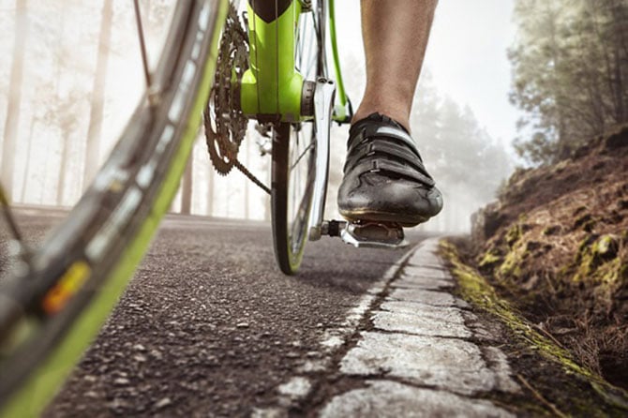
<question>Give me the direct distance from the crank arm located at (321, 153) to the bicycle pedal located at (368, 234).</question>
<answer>0.142 m</answer>
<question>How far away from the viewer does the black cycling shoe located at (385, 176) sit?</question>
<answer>0.543 m</answer>
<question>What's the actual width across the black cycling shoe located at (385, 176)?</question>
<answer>0.096 m</answer>
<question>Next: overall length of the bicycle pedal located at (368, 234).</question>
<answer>0.091 m</answer>
